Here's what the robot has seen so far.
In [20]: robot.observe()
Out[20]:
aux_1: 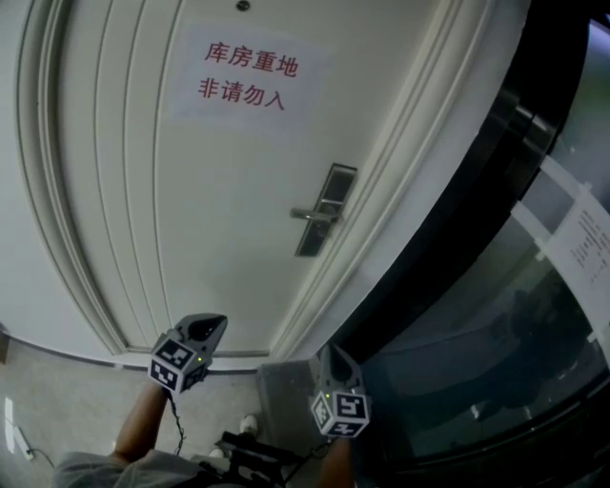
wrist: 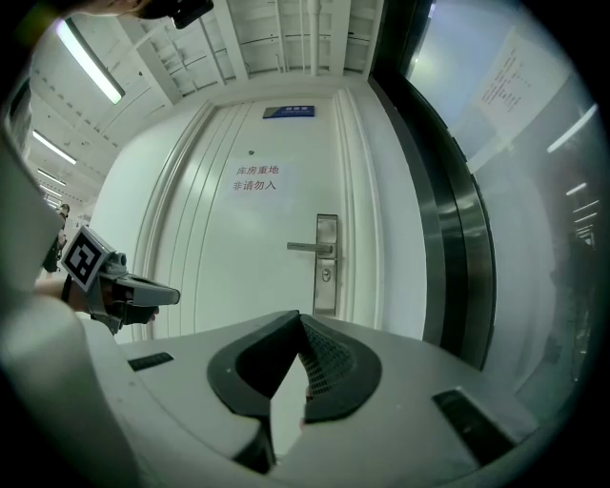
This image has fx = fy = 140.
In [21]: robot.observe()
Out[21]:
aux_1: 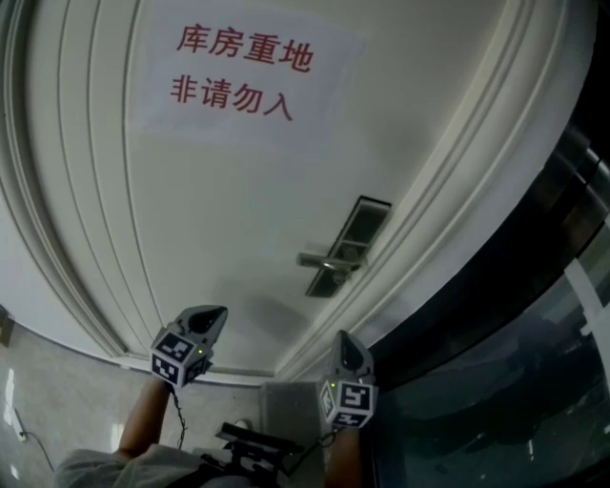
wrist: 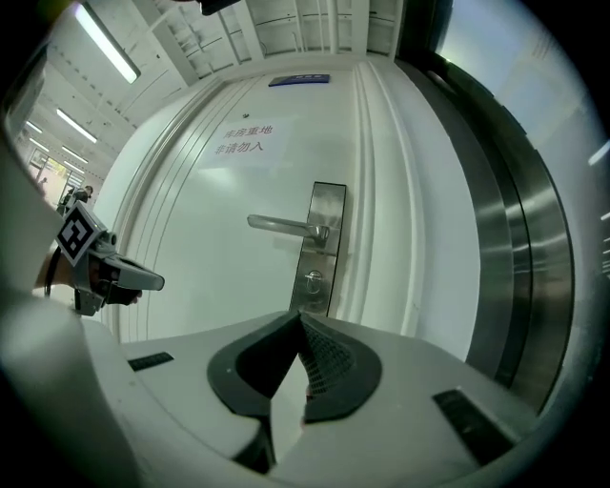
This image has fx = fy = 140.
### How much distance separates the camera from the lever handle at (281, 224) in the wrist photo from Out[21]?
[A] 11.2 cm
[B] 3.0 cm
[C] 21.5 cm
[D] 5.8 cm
C

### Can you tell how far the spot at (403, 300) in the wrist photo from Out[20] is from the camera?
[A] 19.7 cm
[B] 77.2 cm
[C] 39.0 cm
C

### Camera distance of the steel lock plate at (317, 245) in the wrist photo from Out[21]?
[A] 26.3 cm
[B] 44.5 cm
A

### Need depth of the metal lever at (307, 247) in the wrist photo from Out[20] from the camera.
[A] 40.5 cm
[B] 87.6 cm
A

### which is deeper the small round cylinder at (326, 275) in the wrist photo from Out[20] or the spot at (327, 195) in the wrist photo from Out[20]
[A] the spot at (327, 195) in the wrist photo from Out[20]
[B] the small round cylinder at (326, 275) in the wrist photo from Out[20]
A

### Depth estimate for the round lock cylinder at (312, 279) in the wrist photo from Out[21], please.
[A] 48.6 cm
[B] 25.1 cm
B

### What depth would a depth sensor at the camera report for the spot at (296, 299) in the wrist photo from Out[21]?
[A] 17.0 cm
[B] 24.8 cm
B

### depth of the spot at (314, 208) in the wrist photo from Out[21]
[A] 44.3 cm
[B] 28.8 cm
B

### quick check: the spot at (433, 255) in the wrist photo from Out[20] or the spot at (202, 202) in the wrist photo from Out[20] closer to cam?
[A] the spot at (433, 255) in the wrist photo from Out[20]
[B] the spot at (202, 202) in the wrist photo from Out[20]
A

